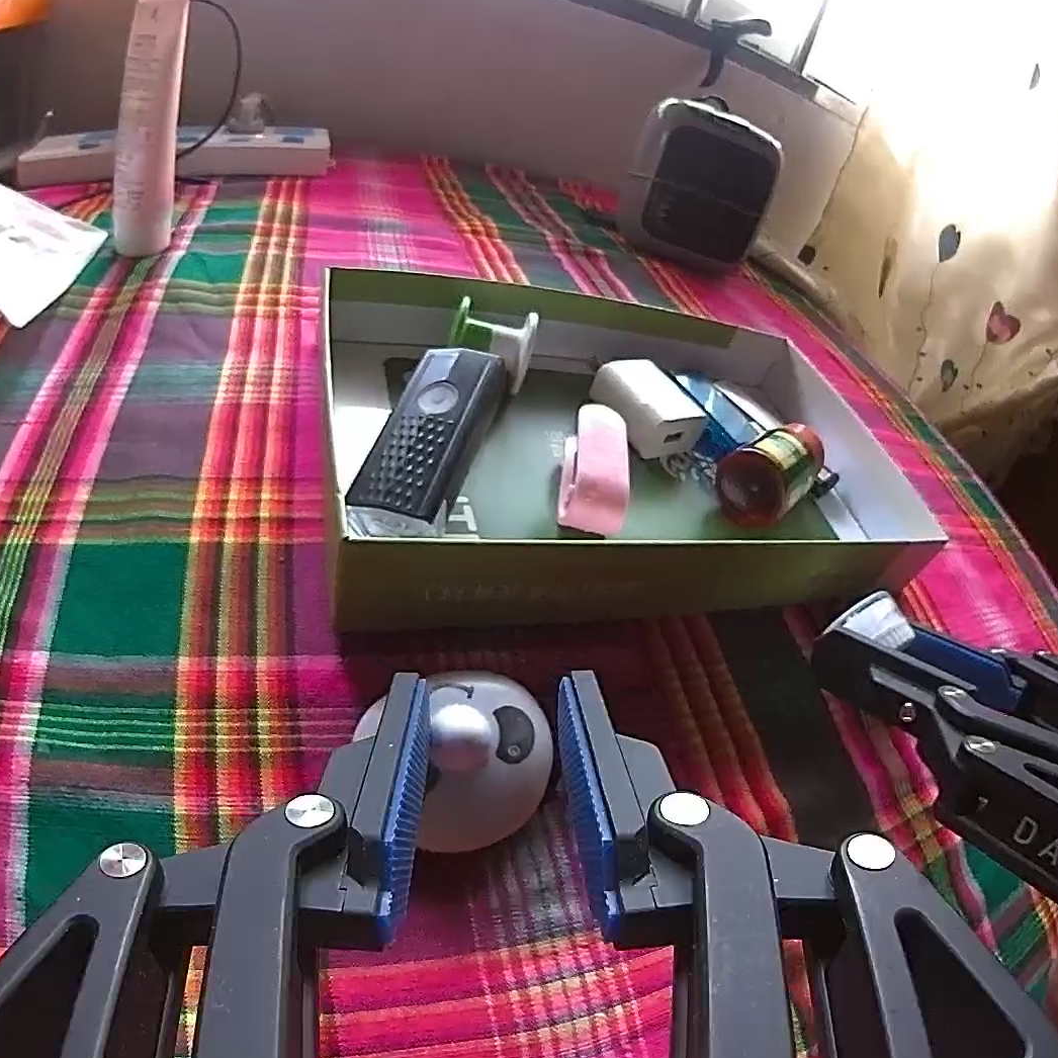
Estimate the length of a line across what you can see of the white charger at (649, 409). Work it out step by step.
Actual size ~ 4.9 cm
Edge pixels: (608, 363), (687, 451)
Apparent size = sqrt((687 - 608)**2 + (451 - 363)**2) = 118 px
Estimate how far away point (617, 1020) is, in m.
0.105
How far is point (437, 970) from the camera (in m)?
0.107
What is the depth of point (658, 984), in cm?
11.2
